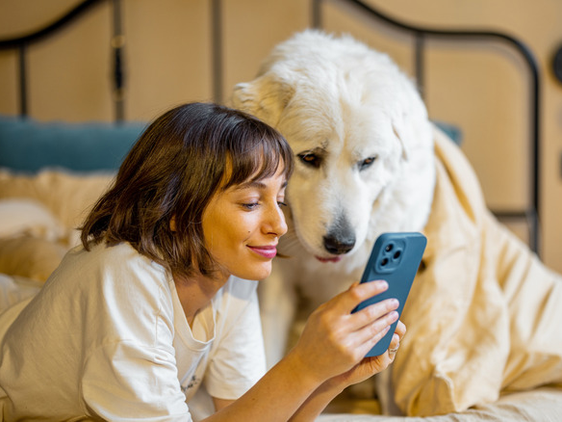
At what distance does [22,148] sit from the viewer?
223 centimetres

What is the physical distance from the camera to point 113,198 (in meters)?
0.91

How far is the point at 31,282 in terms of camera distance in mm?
1340

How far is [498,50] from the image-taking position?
2.47m

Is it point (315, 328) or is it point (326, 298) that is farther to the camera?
point (326, 298)

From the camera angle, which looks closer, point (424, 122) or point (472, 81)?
point (424, 122)

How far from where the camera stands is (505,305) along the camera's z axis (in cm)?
137

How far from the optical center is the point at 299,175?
1.23 meters

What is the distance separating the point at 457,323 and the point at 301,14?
5.32ft

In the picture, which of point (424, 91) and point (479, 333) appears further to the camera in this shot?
point (424, 91)

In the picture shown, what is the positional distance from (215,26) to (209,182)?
5.86ft

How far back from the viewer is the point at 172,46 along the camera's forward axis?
2.53 metres

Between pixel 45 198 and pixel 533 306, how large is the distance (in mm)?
1581

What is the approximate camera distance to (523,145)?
2.50 meters

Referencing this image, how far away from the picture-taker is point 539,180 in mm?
2393

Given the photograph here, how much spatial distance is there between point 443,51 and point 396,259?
75.5 inches

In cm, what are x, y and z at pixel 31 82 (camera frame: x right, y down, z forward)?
(-111, -57, 258)

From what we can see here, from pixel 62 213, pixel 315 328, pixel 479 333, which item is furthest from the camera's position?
pixel 62 213

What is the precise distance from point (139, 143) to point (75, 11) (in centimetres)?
180

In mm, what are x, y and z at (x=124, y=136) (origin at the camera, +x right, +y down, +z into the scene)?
(-595, -284, 2211)

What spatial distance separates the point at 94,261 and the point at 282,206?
21.6 inches

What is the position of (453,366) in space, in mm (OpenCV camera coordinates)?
(379, 341, 1254)

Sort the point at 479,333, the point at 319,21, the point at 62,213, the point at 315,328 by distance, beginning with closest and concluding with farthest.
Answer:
the point at 315,328, the point at 479,333, the point at 62,213, the point at 319,21
